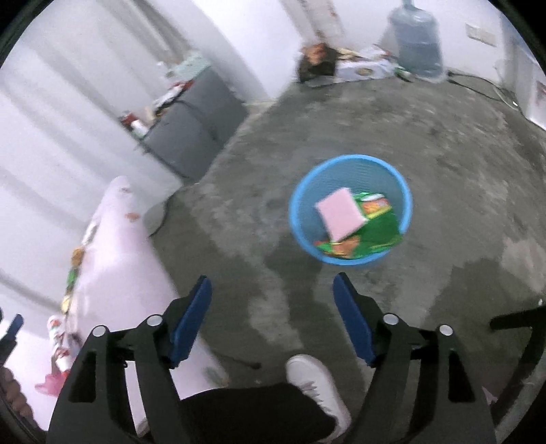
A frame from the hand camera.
The distance from the camera to the spot at <397, 207> is 15.5 inches.
Measured from the camera, the spot at <258, 287> is 26.0 inches away.
In camera coordinates, the spot at <336, 151> has a depth of 28.9 inches.
